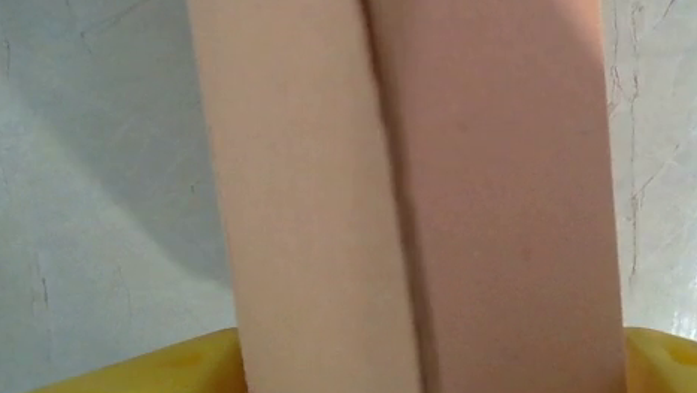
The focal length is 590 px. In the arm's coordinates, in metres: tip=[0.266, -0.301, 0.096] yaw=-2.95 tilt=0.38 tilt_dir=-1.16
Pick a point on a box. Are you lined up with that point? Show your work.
Box: pixel (409, 138)
Spot straight below the gripper: (435, 361)
Gap right in the picture ≈ -0.001 m
Gap up in the picture ≈ 0.038 m
Picture right, in the arm's axes = (cos(yaw), sin(yaw)) = (cos(-2.95), sin(-2.95)) = (-0.982, -0.190)
Picture up, in the arm's axes = (-sin(yaw), cos(yaw)) = (0.190, -0.982)
Move = gap right × picture right + gap up × picture up = -0.001 × (-0.982, -0.190) + 0.038 × (0.190, -0.982) = (0.008, -0.037) m
New position = tip + move = (0.266, -0.301) + (0.008, -0.037) = (0.274, -0.338) m
Length of the move = √(0.008² + (-0.037)²) = 0.038 m
Lined up (within 0.02 m)? 0.038 ≥ 0.02, so no
